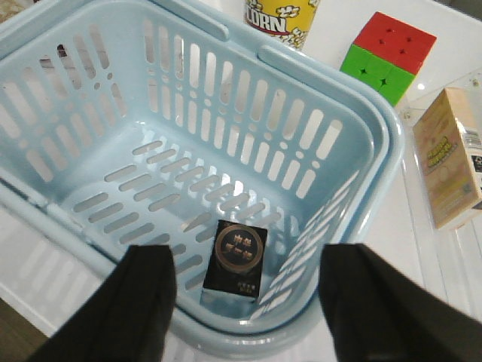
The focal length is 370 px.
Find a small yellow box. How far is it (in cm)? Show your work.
Position in the image: (447, 139)
Edge pixels: (436, 98), (467, 220)
Span in the image = √((467 − 436)² + (220 − 98)²) = 126 px
Physical span ≈ 15.6 cm
Depth = focal length × physical span ÷ span in the image = 370 × 15.6 ÷ 126 = 45.8 cm
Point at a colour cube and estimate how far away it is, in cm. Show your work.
Position in the image: (385, 56)
Edge pixels: (358, 34), (416, 73)
Span in the image = √((416 − 358)² + (73 − 34)²) = 70 px
Physical span ≈ 8.8 cm
Depth = focal length × physical span ÷ span in the image = 370 × 8.8 ÷ 70 = 46.5 cm
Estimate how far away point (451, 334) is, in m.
0.069
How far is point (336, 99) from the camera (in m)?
0.309
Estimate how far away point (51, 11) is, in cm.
31.2
